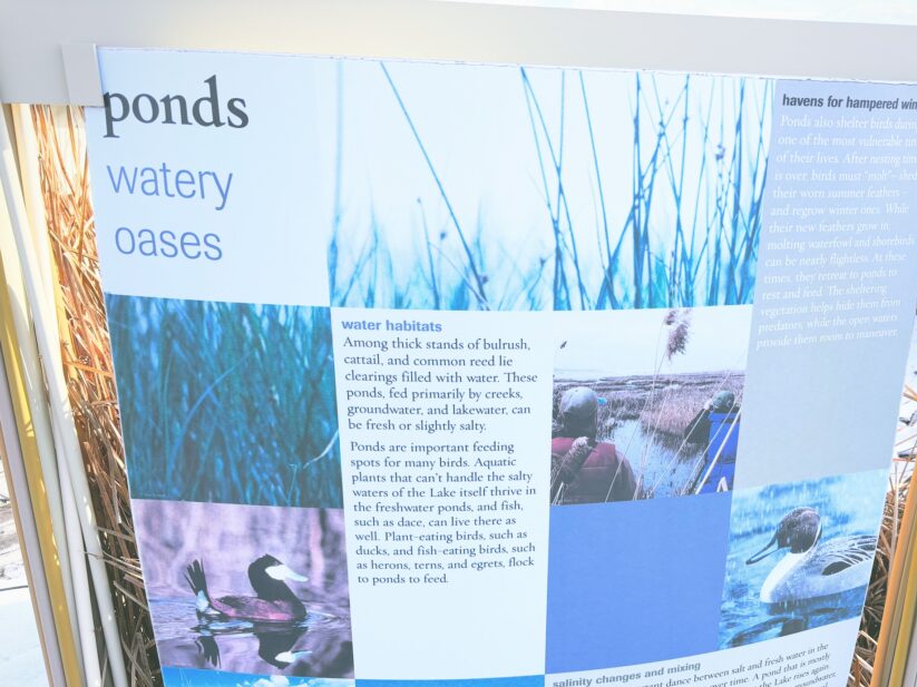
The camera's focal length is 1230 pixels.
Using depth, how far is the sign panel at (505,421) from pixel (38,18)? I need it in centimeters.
41.7 centimeters
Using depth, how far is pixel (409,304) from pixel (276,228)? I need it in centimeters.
10.5 centimeters
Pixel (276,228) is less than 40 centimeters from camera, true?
No
